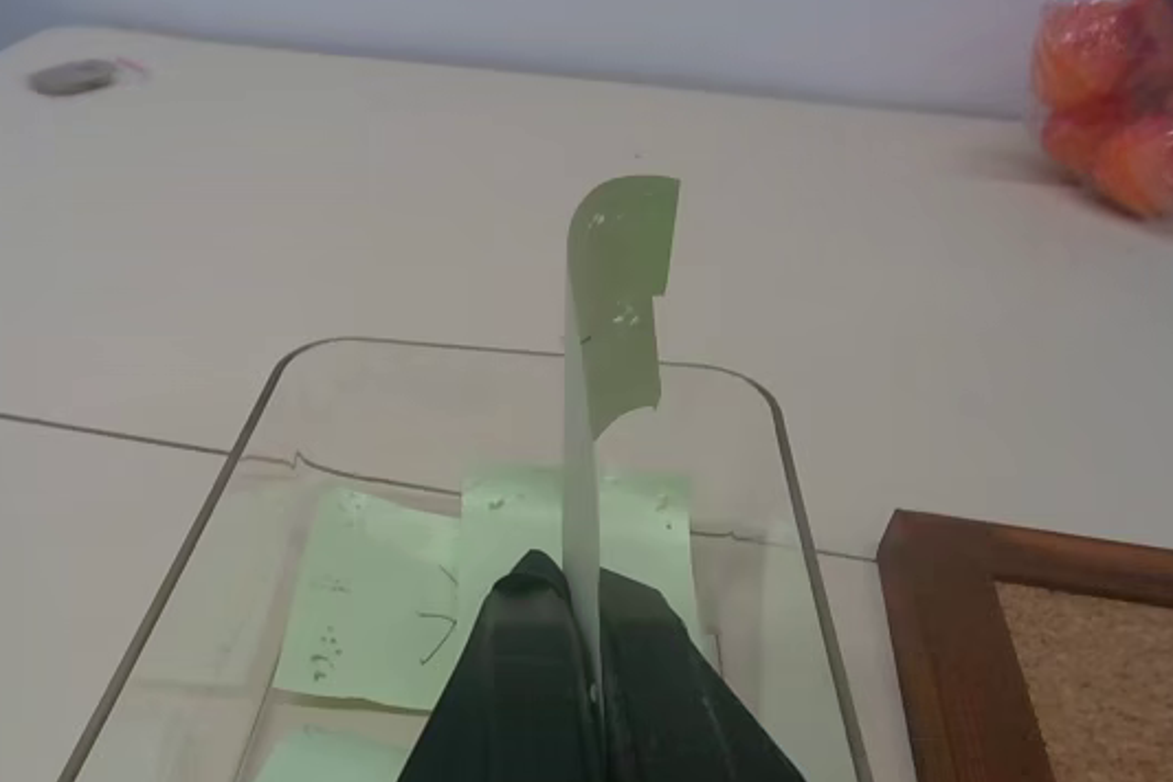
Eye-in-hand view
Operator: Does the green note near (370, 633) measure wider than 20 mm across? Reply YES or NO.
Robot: YES
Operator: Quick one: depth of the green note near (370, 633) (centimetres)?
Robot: 17.9 cm
